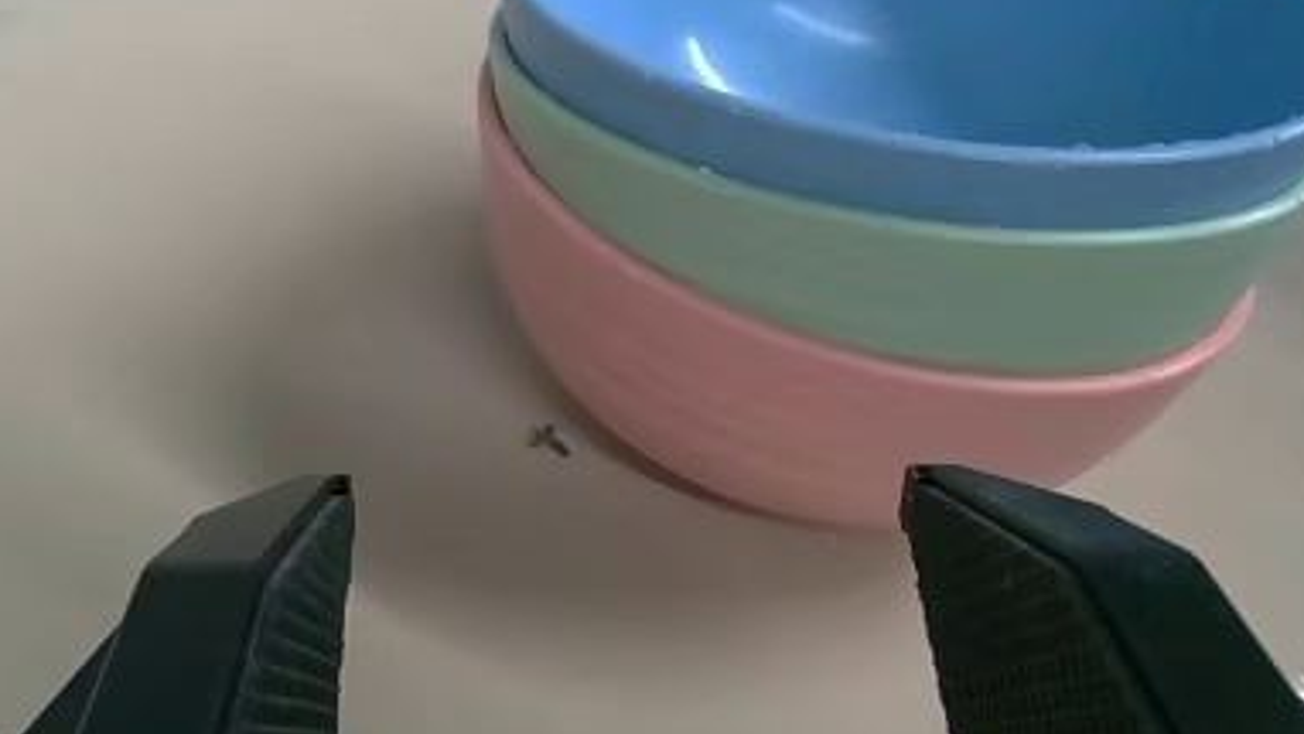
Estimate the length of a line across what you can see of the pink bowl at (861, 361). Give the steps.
Actual span ≈ 10.0 cm
Edge pixels: (495, 257), (1132, 438)
Span in pixels = √((1132 − 495)² + (438 − 257)²) = 662 px
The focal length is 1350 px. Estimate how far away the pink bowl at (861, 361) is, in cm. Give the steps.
Distance = focal length × actual span ÷ span in pixels = 1350 × 10.0 ÷ 662 = 20.4 cm
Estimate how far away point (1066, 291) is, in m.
0.173
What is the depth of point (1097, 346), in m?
0.180
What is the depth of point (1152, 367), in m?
0.189
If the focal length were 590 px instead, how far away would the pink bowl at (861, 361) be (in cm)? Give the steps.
Distance = focal length × actual span ÷ span in pixels = 590 × 10.0 ÷ 662 = 8.9 cm
